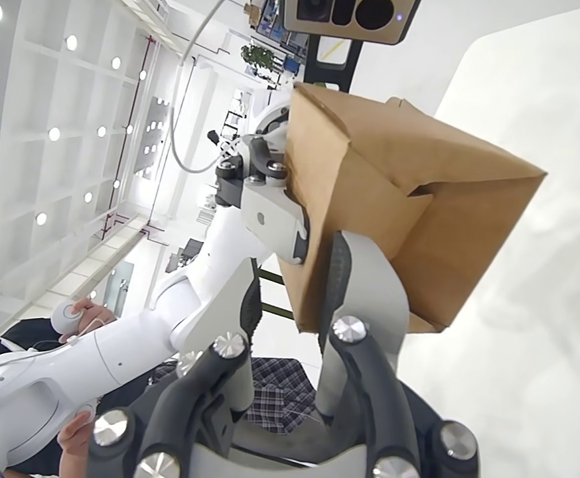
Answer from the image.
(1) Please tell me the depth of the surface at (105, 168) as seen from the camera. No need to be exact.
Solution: Approx. 645 cm.
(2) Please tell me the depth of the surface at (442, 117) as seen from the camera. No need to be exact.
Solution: Approx. 56 cm.
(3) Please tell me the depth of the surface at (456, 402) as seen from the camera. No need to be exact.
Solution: Approx. 35 cm.
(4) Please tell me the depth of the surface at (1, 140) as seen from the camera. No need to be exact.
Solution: Approx. 405 cm.
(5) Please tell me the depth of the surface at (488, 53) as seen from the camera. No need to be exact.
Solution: Approx. 48 cm.
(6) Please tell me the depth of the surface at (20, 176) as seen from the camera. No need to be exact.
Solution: Approx. 451 cm.
